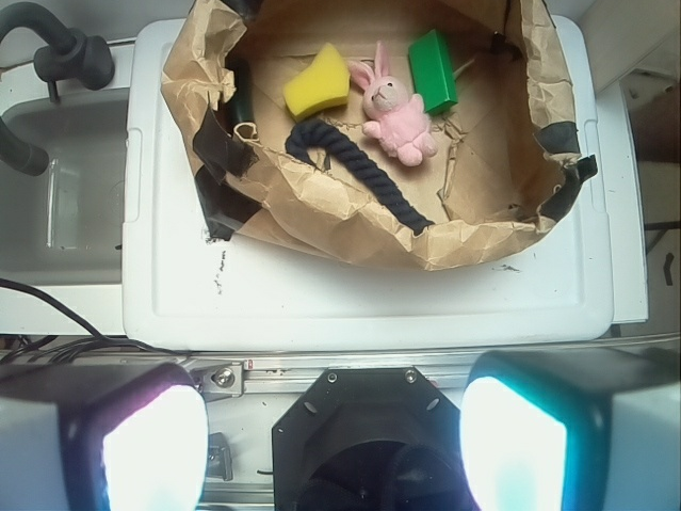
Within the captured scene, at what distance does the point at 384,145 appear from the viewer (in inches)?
11.41

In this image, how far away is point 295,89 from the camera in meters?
0.285

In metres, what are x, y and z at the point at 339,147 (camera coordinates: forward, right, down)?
(0.281, -0.001, -0.086)

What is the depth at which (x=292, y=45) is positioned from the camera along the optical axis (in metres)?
0.299

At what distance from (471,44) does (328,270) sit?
234 mm

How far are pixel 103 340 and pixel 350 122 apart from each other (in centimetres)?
29.1

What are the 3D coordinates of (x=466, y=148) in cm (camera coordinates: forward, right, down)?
(29.9, 10.6, -9.0)

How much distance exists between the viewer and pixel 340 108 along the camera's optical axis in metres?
0.298

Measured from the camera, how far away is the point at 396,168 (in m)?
0.296

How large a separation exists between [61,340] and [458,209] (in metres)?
0.374

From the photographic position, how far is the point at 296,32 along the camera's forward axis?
0.975ft

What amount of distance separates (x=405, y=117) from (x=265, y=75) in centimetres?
12.6

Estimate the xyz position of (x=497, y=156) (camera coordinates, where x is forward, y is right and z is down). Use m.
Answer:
(0.295, 0.131, -0.083)

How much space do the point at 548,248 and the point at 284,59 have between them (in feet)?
0.929

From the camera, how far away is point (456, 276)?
299 millimetres

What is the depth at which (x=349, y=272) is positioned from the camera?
295mm

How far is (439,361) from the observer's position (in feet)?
0.970

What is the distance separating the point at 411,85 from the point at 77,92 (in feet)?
1.048
